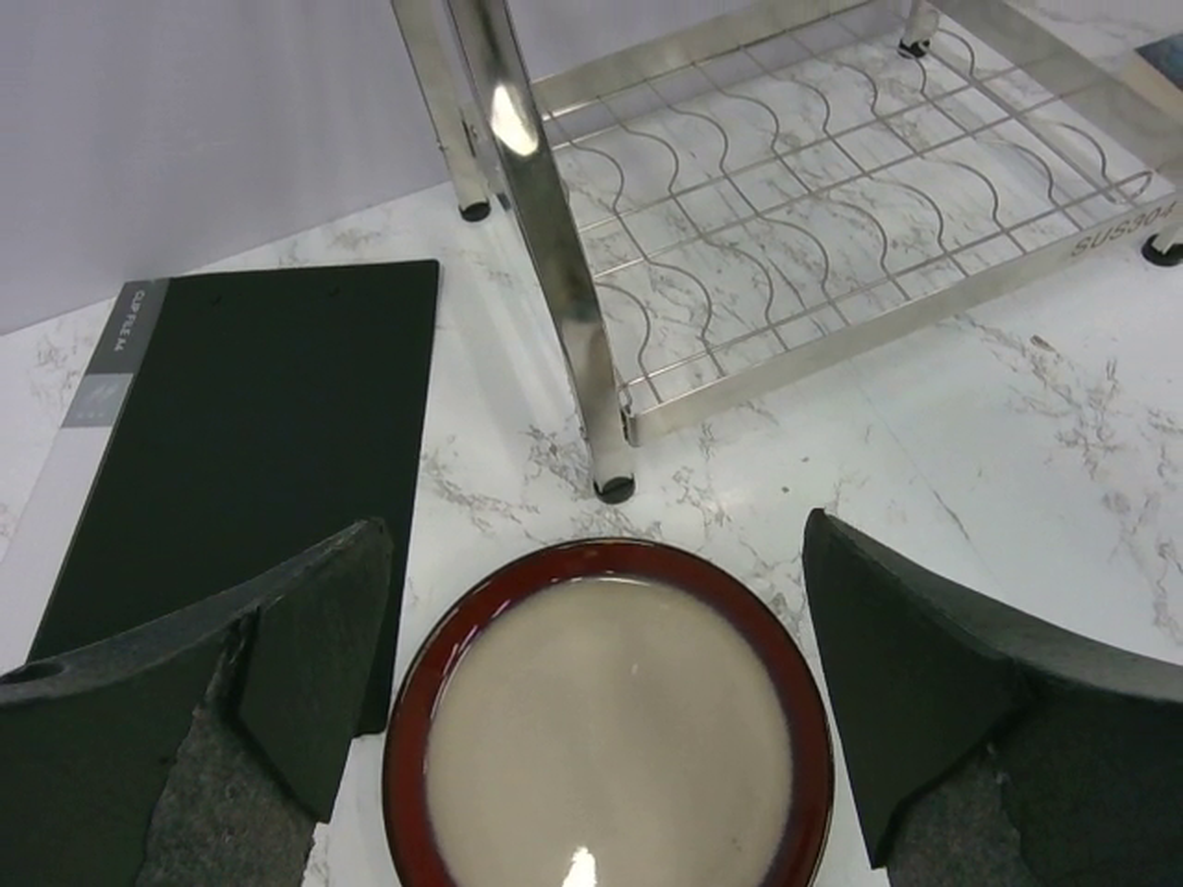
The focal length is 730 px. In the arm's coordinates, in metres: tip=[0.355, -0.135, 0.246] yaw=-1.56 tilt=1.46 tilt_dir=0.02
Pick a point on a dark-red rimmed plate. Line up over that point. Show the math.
Dark-red rimmed plate: pixel (610, 716)
Where the gripper would land: (659, 752)
Error right in the image ~ -0.023 m
Error up in the image ~ 0.017 m
Image right, in the arm's axes = (cos(yaw), sin(yaw)) = (cos(-1.56), sin(-1.56)) = (0.011, -1.000)
Image up, in the arm's axes = (-sin(yaw), cos(yaw)) = (1.000, 0.011)
Move = error right * image right + error up * image up = -0.023 * (0.011, -1.000) + 0.017 * (1.000, 0.011) = (0.017, 0.023) m
New position = tip + move = (0.355, -0.135) + (0.017, 0.023) = (0.372, -0.112) m
Length of the move = sqrt(0.017**2 + 0.023**2) = 0.029 m
Lined up before moving (within 0.02 m)? 0.029 >= 0.02, so no
